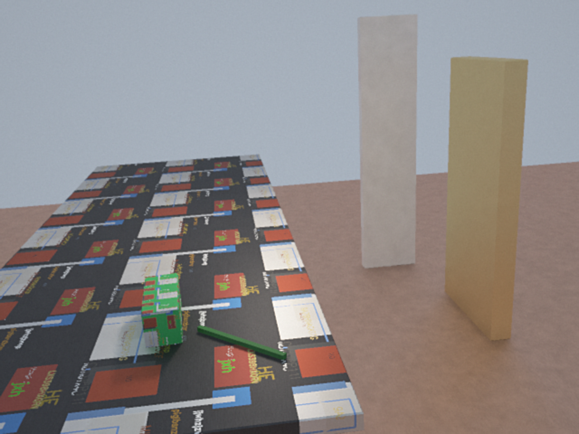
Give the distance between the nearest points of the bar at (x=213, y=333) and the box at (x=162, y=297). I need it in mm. 27
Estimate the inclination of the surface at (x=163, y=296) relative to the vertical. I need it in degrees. 90
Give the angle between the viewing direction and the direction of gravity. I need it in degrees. 73
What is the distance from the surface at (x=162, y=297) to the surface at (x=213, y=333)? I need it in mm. 111
